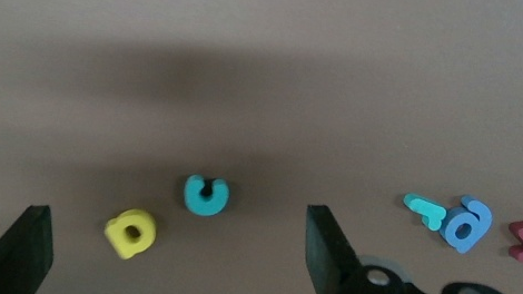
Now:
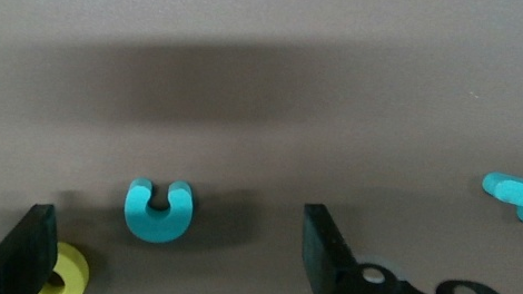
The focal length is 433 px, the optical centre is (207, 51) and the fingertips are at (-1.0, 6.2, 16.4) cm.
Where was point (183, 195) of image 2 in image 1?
[223, 188]
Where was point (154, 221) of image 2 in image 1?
[203, 202]
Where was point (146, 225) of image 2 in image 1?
[198, 204]
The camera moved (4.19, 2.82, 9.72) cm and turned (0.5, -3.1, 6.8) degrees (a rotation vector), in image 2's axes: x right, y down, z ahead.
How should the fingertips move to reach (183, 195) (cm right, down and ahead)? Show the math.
Match in image 1: (223, 188)
Lens distortion: small
Corrected for the turn = (223, 188) rotated by (-0.5, 3.1, -6.8) degrees = (263, 189)
Parallax in x = 263 - 183 = 80 px
Pixels from centre = 263 - 207 = 56 px
Depth = (focal length × move right - pixels from centre × move ahead) / parallax = (433 × 4.19 - 56 × 9.72) / 80 = (1814.27 - 544.32) / 80 = 1269.95 / 80 = 15.9 cm
Right of the camera = (x - centre x) × depth / focal length = (183 - 207) × 15.9 / 433 = -0.9 cm
Down from the camera = (y - centre y) × depth / focal length = (195 - 51) × 15.9 / 433 = 5.3 cm
From the fingertips = (right, down, depth) - fingertips = (-0.9, 5.3, 15.9) - (-1.0, 6.2, 16.4) = (0.1, -0.9, -0.5) cm
If I closed now, would that point be between the fingertips? yes
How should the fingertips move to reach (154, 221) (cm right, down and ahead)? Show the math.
Match in image 1: (203, 202)
Lens distortion: small
Corrected for the turn = (203, 202) rotated by (-0.5, 3.1, -6.8) degrees = (245, 205)
Parallax in x = 245 - 154 = 91 px
Pixels from centre = 245 - 207 = 38 px
Depth = (focal length × move right - pixels from centre × move ahead) / parallax = (433 × 4.19 - 38 × 9.72) / 91 = (1814.27 - 369.36) / 91 = 1444.91 / 91 = 15.9 cm
Right of the camera = (x - centre x) × depth / focal length = (154 - 207) × 15.9 / 433 = -1.9 cm
Down from the camera = (y - centre y) × depth / focal length = (221 - 51) × 15.9 / 433 = 6.2 cm
From the fingertips = (right, down, depth) - fingertips = (-1.9, 6.2, 15.9) - (-1.0, 6.2, 16.4) = (-0.9, 0.0, -0.5) cm
If I closed now, would that point be between the fingertips? yes
